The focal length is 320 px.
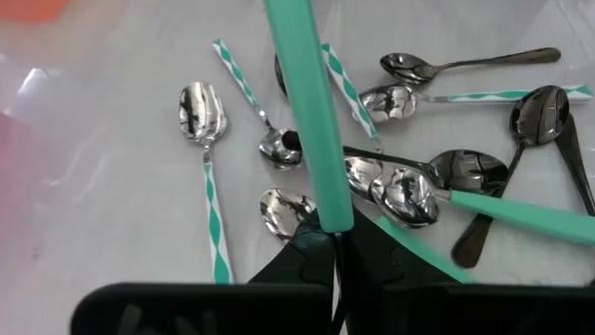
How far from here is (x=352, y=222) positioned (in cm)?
8.6

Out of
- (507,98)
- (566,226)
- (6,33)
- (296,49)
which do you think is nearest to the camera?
(296,49)

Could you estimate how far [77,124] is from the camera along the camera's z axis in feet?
0.989

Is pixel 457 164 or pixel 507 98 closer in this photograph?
pixel 457 164

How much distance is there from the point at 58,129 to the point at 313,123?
0.322 metres

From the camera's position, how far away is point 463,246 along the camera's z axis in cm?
22.7

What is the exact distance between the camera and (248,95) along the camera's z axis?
0.983 ft

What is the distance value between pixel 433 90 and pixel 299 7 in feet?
0.851

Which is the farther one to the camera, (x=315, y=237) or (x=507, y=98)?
(x=507, y=98)

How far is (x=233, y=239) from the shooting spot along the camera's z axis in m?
0.243

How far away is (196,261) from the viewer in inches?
9.33

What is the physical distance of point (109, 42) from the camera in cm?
35.2

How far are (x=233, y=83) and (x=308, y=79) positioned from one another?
258 millimetres

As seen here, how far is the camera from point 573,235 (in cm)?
21.3

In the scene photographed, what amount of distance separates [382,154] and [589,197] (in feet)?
0.503

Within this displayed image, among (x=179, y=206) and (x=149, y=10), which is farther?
(x=149, y=10)

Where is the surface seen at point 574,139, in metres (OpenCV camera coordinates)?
(0.225, -0.023, 0.258)

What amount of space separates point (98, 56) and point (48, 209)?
17.2 centimetres

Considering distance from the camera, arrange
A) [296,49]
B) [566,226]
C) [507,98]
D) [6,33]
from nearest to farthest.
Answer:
[296,49], [566,226], [507,98], [6,33]

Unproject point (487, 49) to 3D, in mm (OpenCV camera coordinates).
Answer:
(187, -116, 313)

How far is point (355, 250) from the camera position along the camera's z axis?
74 millimetres

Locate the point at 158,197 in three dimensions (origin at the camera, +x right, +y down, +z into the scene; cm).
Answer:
(-11.3, 2.4, 26.2)

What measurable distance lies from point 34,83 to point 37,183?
0.123 m
